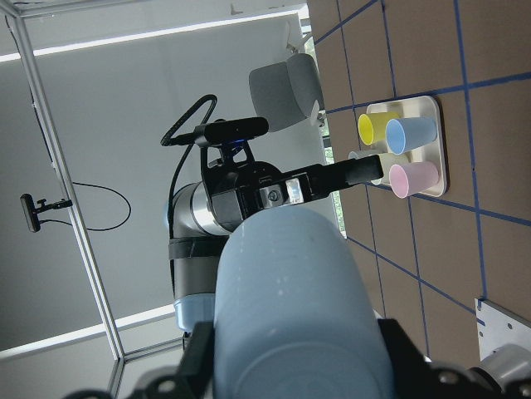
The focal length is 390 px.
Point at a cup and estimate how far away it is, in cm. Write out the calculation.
Location: (410, 179)
Opposite edges: (409, 163), (418, 191)
Size in the image = √((418 - 409)² + (191 - 163)²) = 29 px
True size ≈ 6.4 cm
Depth = focal length × true size / size in the image = 390 × 6.4 / 29 = 86.1 cm
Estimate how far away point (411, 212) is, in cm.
98.4
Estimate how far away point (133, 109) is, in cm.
221.7
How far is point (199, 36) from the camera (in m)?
2.211
